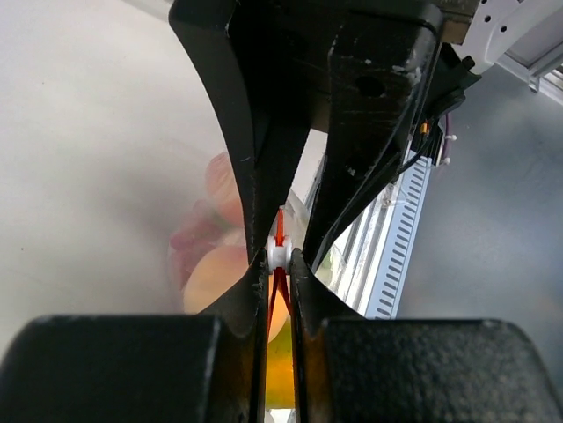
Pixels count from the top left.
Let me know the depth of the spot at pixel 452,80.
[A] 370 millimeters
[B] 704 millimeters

A

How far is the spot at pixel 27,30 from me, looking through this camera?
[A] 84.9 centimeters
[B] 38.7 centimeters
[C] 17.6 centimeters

B

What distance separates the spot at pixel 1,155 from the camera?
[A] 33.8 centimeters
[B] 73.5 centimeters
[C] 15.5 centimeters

A

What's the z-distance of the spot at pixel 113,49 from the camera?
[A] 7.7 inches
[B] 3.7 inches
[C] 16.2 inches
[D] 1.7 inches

C

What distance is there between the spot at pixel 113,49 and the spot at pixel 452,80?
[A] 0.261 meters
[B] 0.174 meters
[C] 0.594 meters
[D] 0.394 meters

D

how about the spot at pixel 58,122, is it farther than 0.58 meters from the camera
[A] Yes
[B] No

B

